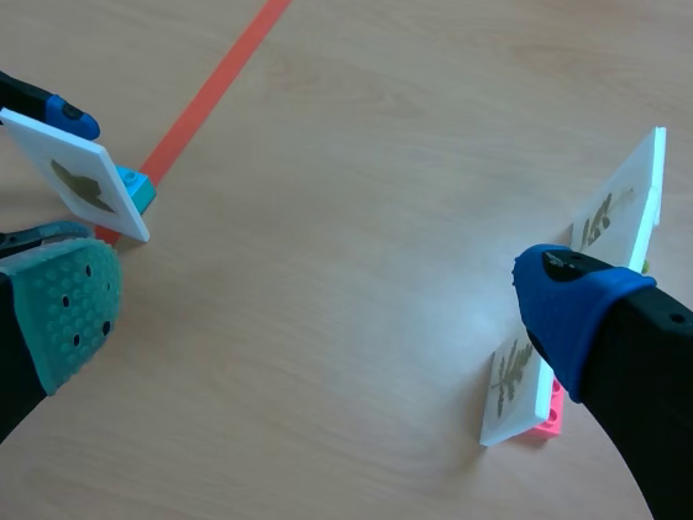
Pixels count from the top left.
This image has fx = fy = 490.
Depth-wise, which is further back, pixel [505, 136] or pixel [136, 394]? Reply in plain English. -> My answer is pixel [505, 136].
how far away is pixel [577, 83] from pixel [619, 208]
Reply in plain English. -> It's about 19.4 cm.
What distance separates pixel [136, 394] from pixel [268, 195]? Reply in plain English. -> About 15.6 cm, straight-line.
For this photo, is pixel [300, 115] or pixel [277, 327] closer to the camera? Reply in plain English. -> Pixel [277, 327] is nearer the lens.
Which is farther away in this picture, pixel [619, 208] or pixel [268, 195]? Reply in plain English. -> Pixel [268, 195], by depth.
